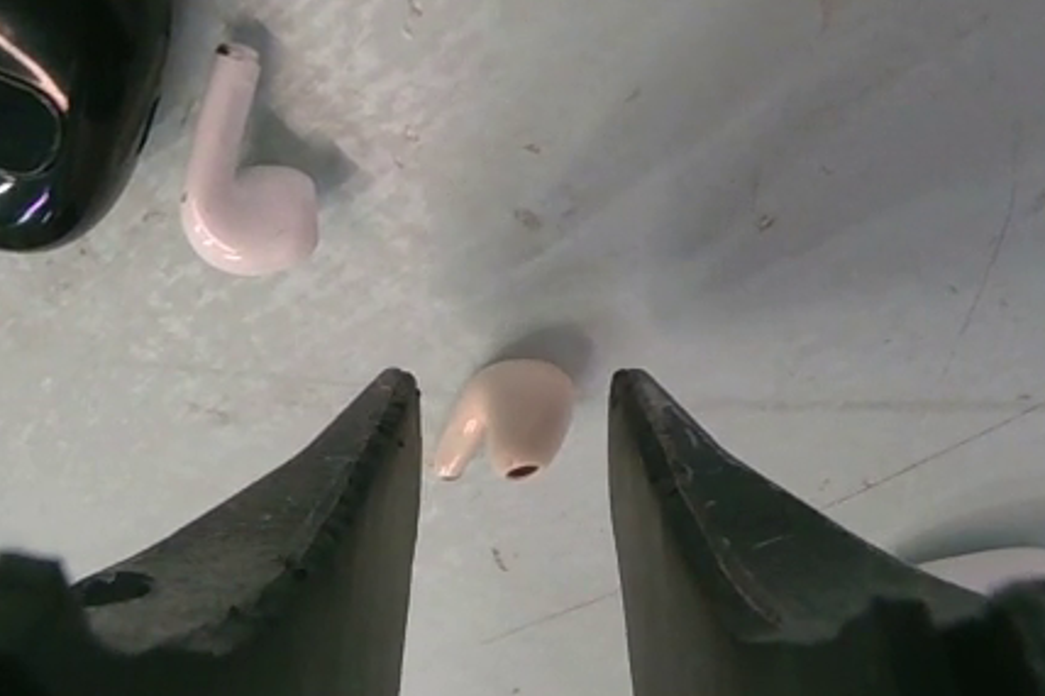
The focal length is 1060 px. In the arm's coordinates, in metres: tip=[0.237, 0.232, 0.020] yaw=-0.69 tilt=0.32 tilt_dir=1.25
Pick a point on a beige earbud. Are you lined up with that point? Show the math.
Beige earbud: pixel (509, 418)
Where the gripper would land: (521, 324)
Error right in the image ≈ -0.001 m
Error up in the image ≈ -0.010 m
Image right, in the arm's axes = (cos(yaw), sin(yaw)) = (cos(-0.69), sin(-0.69)) = (0.771, -0.637)
Image up, in the arm's axes = (-sin(yaw), cos(yaw)) = (0.637, 0.771)
Move = error right × image right + error up × image up = -0.001 × (0.771, -0.637) + (-0.010) × (0.637, 0.771) = (-0.007, -0.007) m
Goal = tip + move = (0.237, 0.232) + (-0.007, -0.007) = (0.230, 0.225) m
Length of the move = √((-0.007)² + (-0.007)²) = 0.010 m
Lined up (within 0.02 m)? 0.010 < 0.02, so yes
